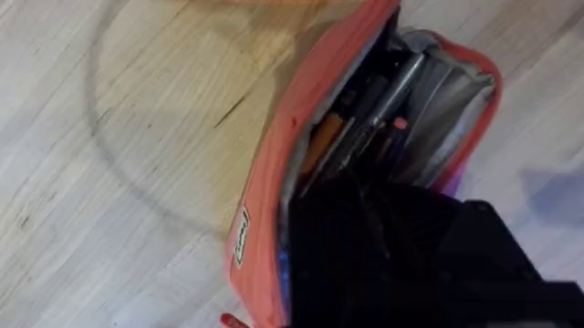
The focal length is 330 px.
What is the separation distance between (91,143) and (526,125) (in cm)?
32.4

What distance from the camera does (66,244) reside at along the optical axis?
0.25 metres

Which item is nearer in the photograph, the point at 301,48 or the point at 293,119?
the point at 293,119

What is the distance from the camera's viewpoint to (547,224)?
0.923 ft

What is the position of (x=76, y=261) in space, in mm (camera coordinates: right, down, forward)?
(-165, 73, 257)

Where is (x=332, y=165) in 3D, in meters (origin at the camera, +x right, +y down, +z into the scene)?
(0.028, -0.002, 0.216)

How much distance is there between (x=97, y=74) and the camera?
0.732 ft

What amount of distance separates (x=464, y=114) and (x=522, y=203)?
0.14 m

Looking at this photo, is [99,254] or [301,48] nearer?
[301,48]

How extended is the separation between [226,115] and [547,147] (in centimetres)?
25.1

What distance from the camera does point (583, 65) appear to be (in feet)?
0.81

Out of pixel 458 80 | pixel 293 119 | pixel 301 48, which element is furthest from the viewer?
pixel 301 48

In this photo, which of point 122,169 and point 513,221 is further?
point 513,221

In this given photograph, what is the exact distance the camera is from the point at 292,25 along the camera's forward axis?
0.23 meters

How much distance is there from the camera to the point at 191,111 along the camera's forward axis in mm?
234

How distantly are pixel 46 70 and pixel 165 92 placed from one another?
7.7cm

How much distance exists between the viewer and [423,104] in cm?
19.8

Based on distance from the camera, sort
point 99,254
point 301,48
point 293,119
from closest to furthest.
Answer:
point 293,119, point 301,48, point 99,254

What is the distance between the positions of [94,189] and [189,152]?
7.5cm

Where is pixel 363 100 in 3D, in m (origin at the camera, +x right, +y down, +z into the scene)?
(0.046, -0.042, 0.207)

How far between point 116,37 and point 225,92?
7.8 centimetres

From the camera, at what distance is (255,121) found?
0.784 feet

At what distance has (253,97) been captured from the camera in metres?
0.23
